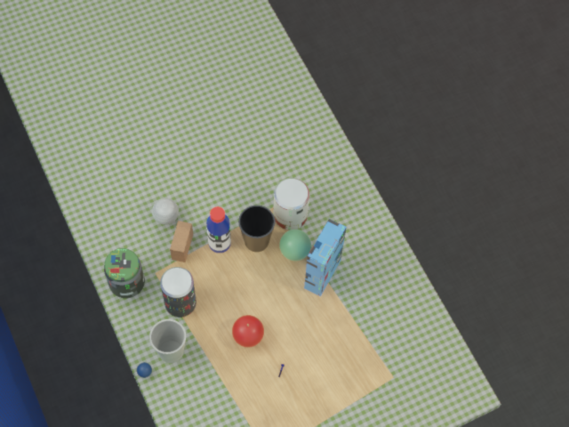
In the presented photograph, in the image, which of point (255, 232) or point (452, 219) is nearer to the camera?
point (255, 232)

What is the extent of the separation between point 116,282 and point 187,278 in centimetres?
15.1

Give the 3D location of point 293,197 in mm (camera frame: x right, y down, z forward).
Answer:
(19, -34, 2282)

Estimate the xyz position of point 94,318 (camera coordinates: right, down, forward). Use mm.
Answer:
(-538, 299, 3124)

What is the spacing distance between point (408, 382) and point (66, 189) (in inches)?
33.25

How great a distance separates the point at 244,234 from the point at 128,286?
257 millimetres

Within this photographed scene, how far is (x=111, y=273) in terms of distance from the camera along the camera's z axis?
7.252 feet

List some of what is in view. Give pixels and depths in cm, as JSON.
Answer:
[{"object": "ball", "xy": [165, 211], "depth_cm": 232.5}]

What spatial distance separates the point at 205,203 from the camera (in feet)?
7.857

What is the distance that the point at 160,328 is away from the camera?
2196 millimetres

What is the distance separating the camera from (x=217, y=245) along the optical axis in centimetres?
230.5

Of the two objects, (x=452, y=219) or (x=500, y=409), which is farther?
(x=452, y=219)

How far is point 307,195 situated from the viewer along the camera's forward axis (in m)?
2.285

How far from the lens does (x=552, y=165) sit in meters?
3.370

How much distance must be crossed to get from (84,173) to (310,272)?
570mm

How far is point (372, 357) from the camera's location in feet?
7.388

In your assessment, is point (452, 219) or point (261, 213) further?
point (452, 219)

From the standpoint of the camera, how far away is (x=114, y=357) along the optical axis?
3.076 metres
